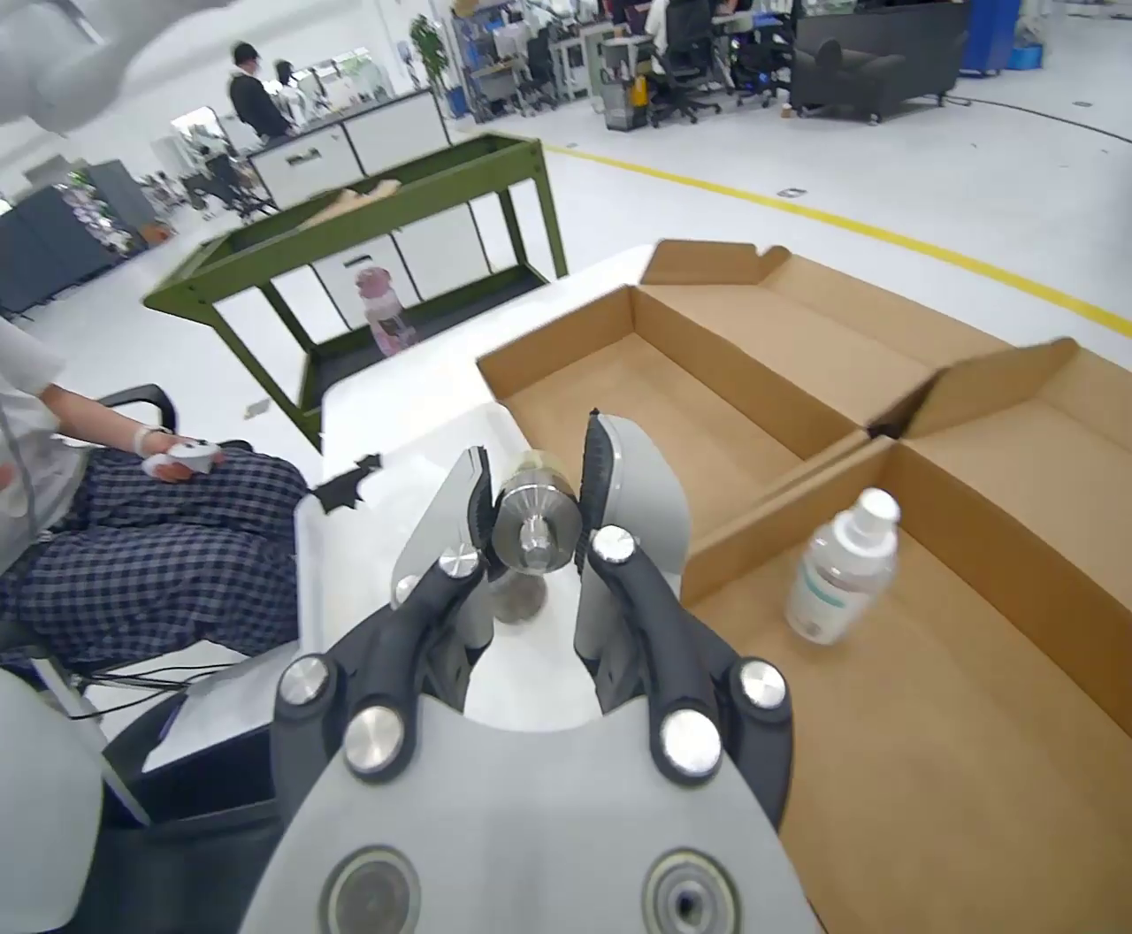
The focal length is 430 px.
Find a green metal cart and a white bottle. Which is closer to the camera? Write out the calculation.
Green metal cart: pixel (371, 231), depth ≈ 72.0 cm
White bottle: pixel (839, 567), depth ≈ 19.9 cm
Compare the depths: 19.9 < 72.0
Closer to the camera: white bottle
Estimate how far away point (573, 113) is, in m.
5.00
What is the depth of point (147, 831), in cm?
49.8
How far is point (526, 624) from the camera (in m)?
0.34
